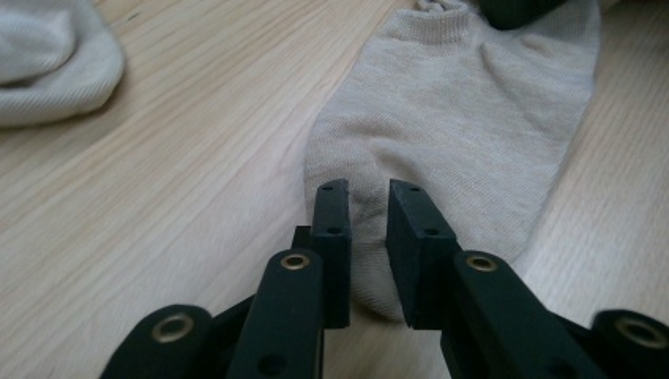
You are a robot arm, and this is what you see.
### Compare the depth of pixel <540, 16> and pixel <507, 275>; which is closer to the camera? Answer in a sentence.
The nearer one is pixel <507, 275>.

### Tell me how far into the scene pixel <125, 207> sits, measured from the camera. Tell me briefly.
Close to 12 centimetres.

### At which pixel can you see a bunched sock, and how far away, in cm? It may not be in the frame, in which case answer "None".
<48, 63>, 13 centimetres

